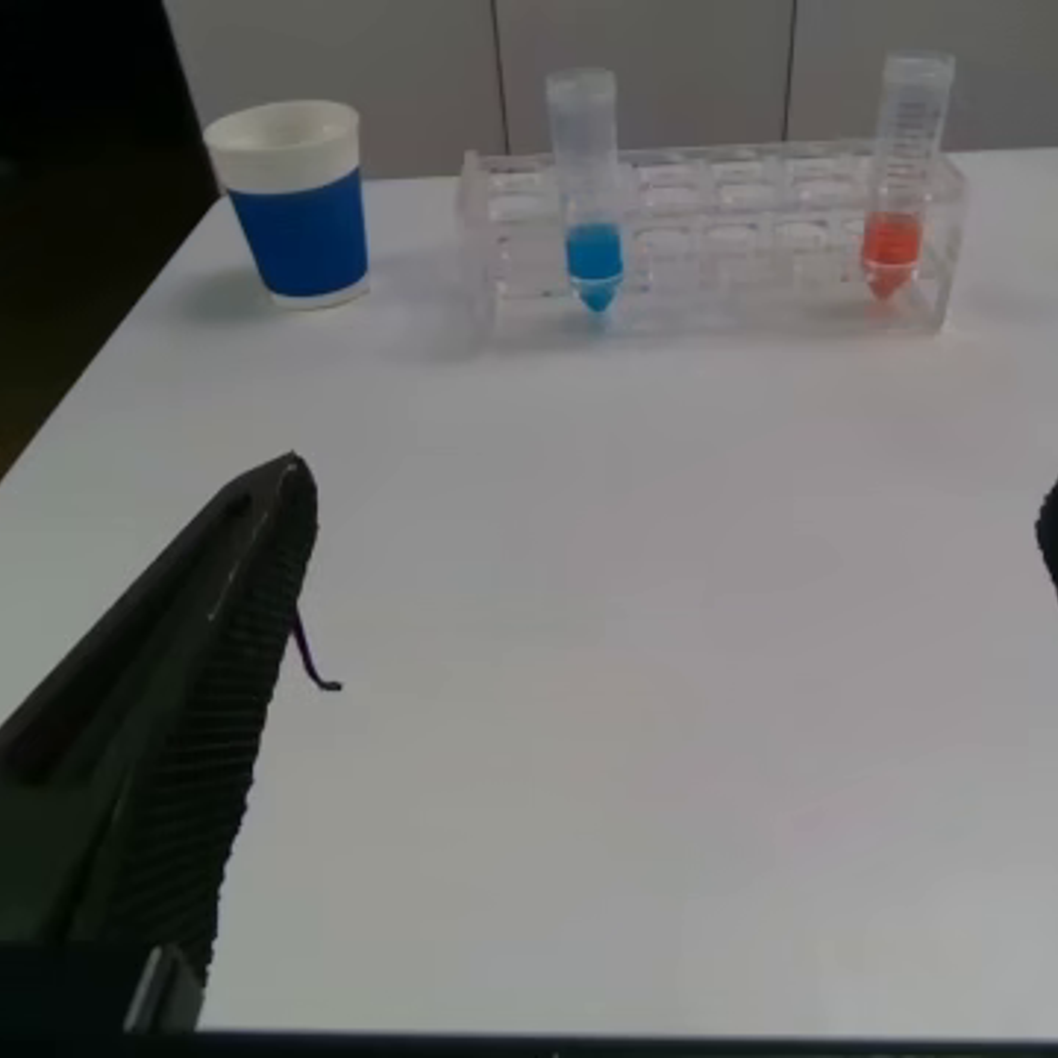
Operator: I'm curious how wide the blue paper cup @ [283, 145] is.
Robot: 6.3 cm
